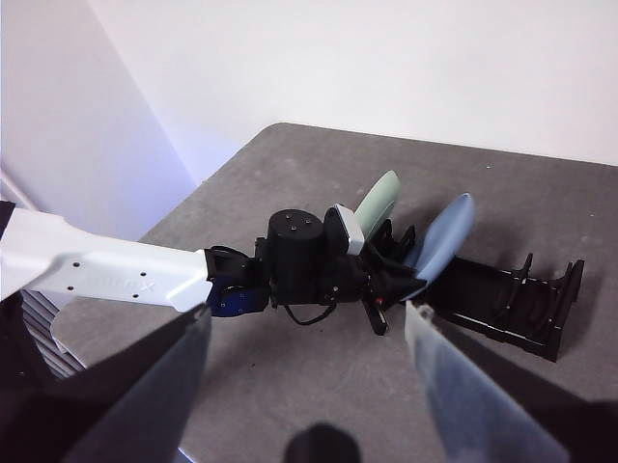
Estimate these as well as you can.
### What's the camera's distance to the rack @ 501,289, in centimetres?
66 centimetres

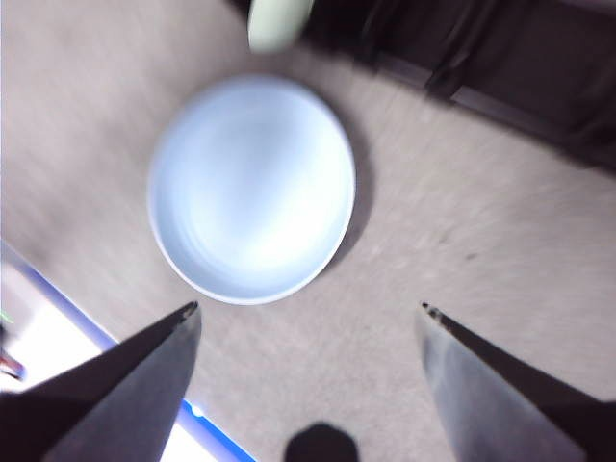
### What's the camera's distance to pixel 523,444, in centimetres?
8 centimetres

